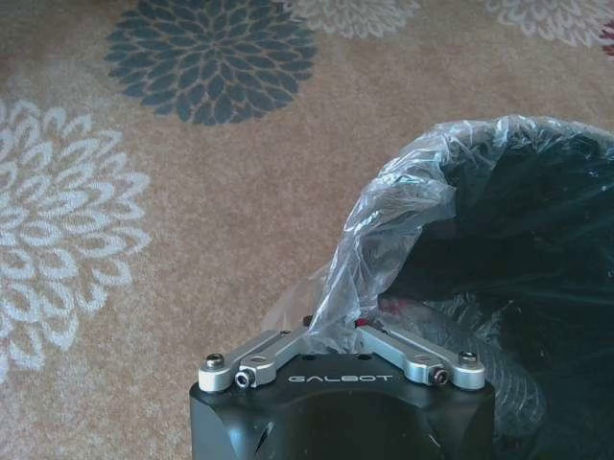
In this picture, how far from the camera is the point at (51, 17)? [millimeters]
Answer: 685
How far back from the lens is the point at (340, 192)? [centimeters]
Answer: 60.0
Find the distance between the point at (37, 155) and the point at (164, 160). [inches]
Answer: 7.3
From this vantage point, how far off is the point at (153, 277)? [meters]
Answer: 0.511
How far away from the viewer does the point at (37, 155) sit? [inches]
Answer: 22.3
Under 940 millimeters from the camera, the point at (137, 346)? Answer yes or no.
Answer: Yes
